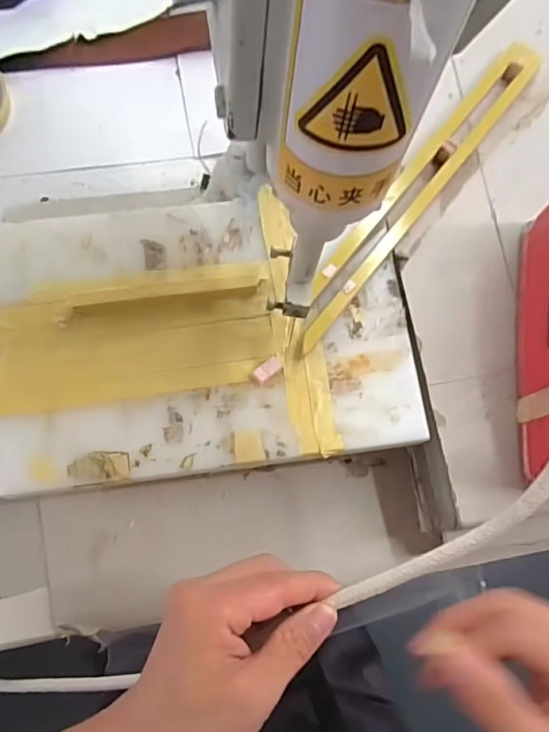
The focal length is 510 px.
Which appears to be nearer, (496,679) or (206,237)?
(496,679)

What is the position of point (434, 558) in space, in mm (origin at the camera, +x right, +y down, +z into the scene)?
(81, 98, 244)

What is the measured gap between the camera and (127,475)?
332 mm

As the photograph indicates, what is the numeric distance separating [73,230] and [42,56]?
208 mm

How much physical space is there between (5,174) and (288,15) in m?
0.373

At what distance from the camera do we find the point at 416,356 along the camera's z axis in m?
0.383

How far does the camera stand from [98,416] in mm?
345

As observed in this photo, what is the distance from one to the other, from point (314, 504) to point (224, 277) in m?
0.185

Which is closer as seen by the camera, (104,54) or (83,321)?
(83,321)

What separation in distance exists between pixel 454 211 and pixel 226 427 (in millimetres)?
241

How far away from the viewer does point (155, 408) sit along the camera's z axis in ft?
1.149

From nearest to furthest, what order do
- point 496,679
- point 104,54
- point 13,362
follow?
point 496,679 → point 13,362 → point 104,54

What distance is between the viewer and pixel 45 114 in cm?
49.4

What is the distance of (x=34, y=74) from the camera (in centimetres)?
50.1

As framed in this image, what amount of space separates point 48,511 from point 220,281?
8.54 inches

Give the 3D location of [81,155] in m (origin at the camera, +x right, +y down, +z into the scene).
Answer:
(-0.173, -0.177, 0.492)

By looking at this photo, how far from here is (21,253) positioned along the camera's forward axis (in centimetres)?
38.2

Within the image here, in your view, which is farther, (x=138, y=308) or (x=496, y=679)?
(x=138, y=308)

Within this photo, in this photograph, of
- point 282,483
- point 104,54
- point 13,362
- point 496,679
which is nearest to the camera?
point 496,679

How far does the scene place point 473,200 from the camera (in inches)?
16.94

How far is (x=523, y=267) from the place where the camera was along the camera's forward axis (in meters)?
0.409

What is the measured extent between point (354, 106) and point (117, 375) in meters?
0.231

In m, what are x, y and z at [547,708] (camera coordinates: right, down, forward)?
(0.126, 0.158, 0.211)
